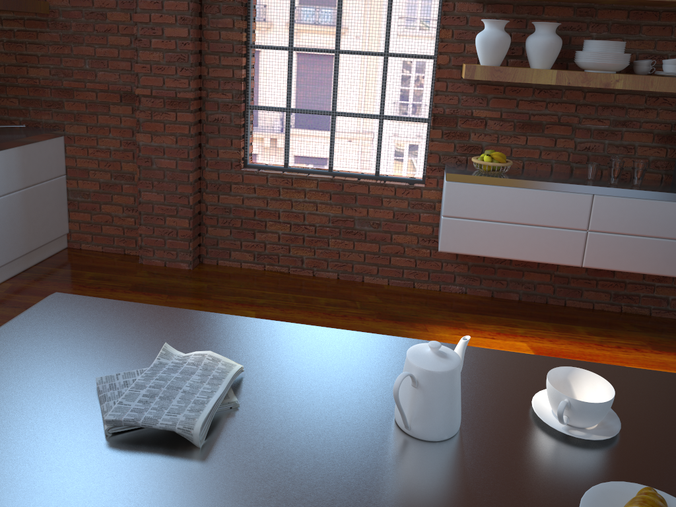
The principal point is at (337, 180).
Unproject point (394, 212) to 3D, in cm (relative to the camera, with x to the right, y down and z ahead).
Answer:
(37, 21, 378)

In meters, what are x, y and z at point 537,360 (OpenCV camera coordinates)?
(0.44, 0.39, 1.27)

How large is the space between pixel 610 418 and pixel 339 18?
9.76 ft

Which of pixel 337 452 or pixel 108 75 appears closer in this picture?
pixel 337 452

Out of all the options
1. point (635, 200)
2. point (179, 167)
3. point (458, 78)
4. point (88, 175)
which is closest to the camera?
point (635, 200)

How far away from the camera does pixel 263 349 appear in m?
1.25

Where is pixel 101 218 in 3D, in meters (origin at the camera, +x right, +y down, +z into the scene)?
(-1.68, 0.27, 4.13)

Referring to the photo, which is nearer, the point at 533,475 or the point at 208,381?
the point at 533,475

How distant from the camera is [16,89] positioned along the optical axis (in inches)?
158

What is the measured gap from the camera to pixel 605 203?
10.5 feet

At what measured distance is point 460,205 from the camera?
11.0 feet

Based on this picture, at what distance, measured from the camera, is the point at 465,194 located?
333 centimetres

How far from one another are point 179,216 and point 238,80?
3.25 feet

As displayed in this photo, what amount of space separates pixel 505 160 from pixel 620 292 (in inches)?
46.2

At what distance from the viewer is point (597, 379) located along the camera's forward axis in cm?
110

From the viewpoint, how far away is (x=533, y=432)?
1027 mm

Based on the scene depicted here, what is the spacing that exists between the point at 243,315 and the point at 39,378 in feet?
7.48

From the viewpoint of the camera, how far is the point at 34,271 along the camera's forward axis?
12.4 feet

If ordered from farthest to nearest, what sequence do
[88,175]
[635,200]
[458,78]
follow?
[88,175]
[458,78]
[635,200]

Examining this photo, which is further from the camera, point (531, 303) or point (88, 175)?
point (88, 175)

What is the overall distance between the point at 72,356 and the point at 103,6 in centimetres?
315

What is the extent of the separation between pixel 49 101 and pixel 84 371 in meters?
3.37

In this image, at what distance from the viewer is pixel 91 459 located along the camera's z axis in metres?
0.90
